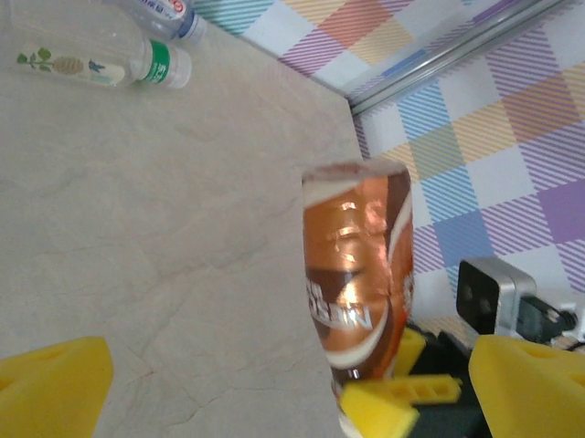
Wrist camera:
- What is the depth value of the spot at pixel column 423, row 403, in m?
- 0.18 metres.
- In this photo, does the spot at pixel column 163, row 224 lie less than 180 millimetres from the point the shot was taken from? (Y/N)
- N.
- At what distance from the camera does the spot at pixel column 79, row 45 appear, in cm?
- 28 centimetres.
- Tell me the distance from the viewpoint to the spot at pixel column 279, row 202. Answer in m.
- 0.48 metres.
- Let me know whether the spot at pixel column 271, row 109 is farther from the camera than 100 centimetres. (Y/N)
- N.
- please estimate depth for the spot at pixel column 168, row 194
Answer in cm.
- 36 centimetres.
